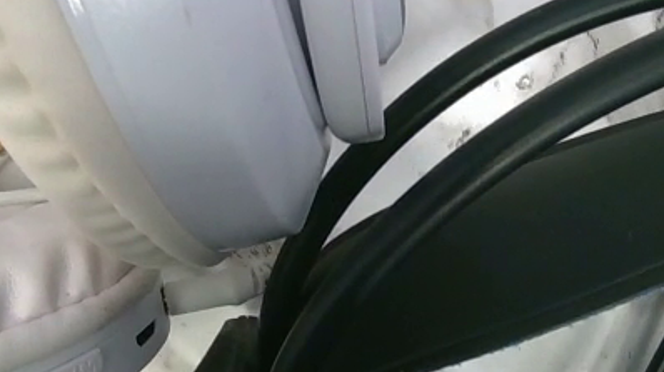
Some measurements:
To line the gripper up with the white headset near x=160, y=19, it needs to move 8 mm left.
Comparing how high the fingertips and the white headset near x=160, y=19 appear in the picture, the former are lower.
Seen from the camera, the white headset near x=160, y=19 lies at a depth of 61 mm.
